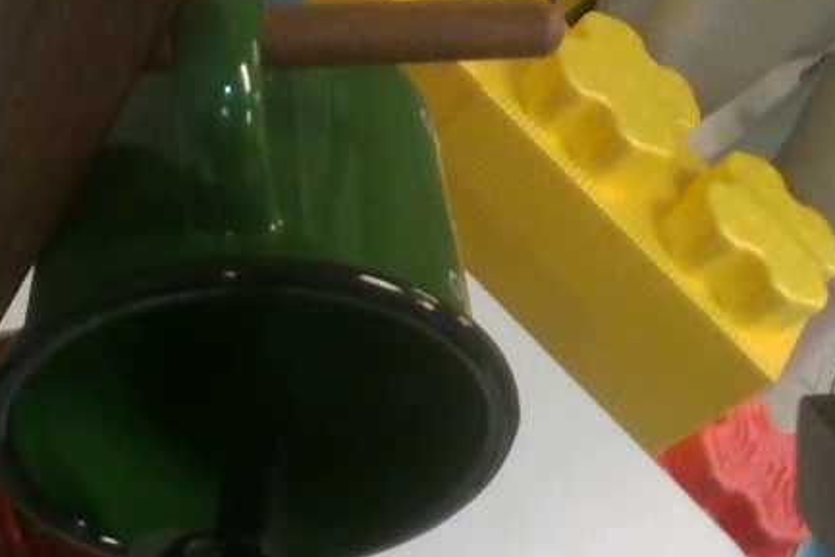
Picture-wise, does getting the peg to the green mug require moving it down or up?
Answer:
down
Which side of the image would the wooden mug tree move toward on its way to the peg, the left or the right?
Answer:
right
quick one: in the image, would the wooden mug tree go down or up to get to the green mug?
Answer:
down
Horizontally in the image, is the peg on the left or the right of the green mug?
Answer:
right
